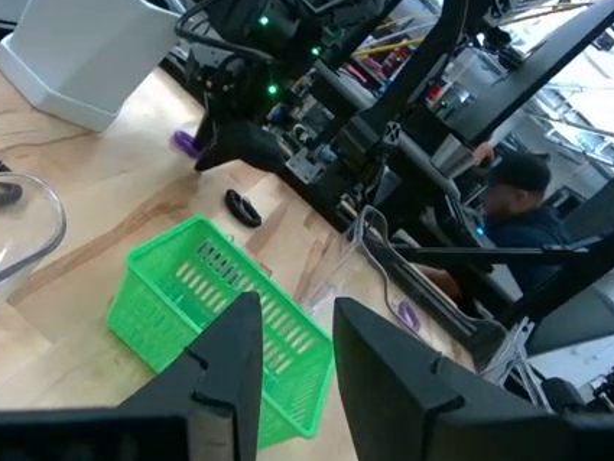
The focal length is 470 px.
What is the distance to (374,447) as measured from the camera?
8.1 cm

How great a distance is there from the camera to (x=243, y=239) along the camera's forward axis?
51.9 cm

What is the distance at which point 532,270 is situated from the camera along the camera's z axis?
2.969 feet

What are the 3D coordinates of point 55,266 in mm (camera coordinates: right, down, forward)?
(-162, 23, 285)

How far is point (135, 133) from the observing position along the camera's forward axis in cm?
49.2

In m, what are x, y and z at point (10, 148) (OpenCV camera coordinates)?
(-0.221, -0.062, 0.327)

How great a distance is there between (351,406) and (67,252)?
0.27 meters

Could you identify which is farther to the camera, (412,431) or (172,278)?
(172,278)

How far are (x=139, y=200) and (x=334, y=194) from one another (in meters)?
0.41

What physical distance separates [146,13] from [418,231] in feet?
2.90

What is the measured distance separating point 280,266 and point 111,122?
241 mm

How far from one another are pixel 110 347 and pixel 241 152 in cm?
27.3

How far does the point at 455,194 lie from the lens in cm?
112.8

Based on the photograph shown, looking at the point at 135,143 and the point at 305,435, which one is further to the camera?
the point at 135,143

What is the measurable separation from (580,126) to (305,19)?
397.0 cm

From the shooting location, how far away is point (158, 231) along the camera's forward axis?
15.72 inches

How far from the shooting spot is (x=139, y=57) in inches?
16.14

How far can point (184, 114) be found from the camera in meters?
0.63

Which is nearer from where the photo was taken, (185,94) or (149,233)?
(149,233)

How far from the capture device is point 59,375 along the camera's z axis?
0.784 ft

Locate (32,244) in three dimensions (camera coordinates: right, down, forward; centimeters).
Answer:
(-17.5, 0.9, 28.1)

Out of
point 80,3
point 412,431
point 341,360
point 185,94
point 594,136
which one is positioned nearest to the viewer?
point 412,431

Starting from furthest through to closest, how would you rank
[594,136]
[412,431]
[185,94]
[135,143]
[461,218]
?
1. [594,136]
2. [461,218]
3. [185,94]
4. [135,143]
5. [412,431]
